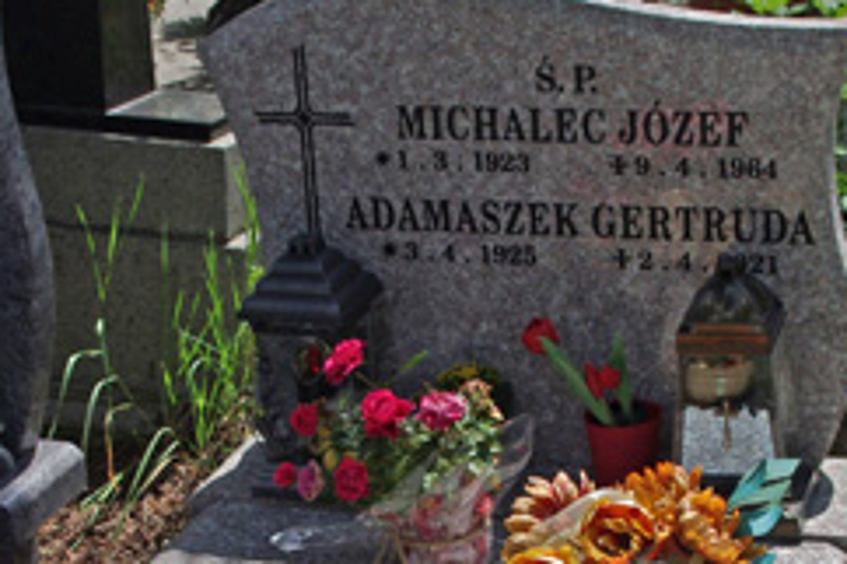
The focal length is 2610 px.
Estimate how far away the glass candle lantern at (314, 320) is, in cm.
289.2
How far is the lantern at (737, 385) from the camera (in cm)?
305.8
